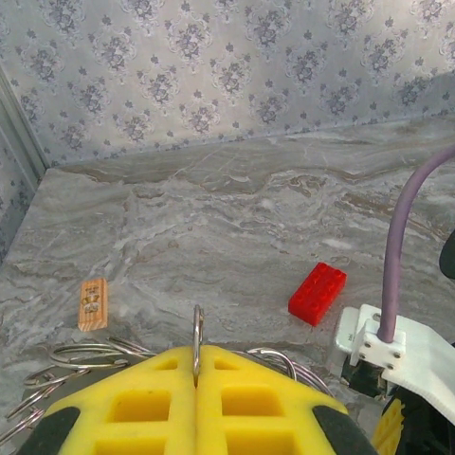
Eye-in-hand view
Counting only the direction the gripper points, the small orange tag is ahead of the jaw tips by 10.6 inches.
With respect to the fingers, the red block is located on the right.
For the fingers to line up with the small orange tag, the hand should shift 4.4 inches to the left.
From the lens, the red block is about 14.6 inches away.
